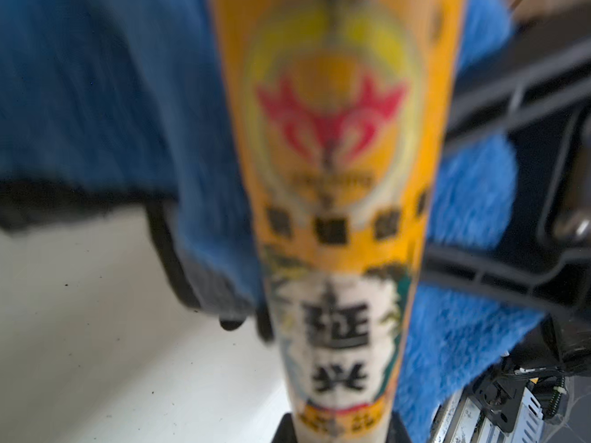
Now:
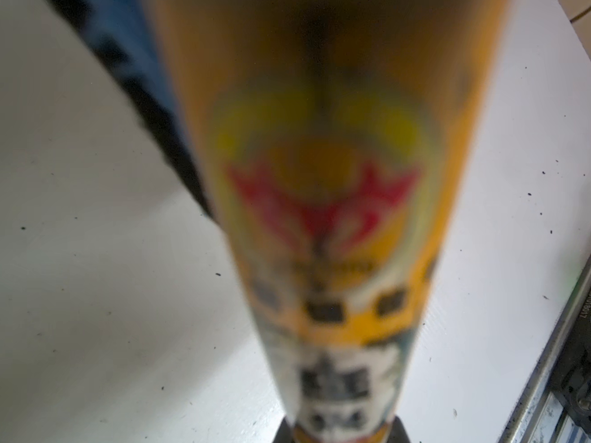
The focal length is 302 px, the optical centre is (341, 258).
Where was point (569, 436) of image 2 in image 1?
[488, 434]
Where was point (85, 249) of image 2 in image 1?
[105, 297]
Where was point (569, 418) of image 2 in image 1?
[487, 419]
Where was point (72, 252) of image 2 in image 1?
[96, 299]
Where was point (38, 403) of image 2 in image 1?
[65, 402]
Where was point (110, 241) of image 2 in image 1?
[122, 291]
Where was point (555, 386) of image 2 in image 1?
[470, 391]
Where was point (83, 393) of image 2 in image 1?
[97, 395]
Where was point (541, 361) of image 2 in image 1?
hidden
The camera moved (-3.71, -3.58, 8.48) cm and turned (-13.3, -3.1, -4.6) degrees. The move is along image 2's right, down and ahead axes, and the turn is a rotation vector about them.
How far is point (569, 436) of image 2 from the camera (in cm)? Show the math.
Same point in image 1: (488, 434)
Lens distortion: small, but non-square pixels can throw off triangulation
Estimated depth ≈ 27.3 cm
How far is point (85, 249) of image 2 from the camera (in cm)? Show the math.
Same point in image 1: (105, 297)
Lens distortion: small
With the camera's turn undone = (105, 297) rotated by (13.3, 3.1, 4.6) degrees = (130, 209)
Shift in x = 130 - 85 = 45 px
Pixels from centre = 130 - 341 = -211 px
Depth = (focal length · move right - pixels from centre · move ahead) / shift = (302 · (-3.71) - (-211) · 8.48) / 45 = (-1120.42 - (-1789.28)) / 45 = 668.86 / 45 = 14.9 cm
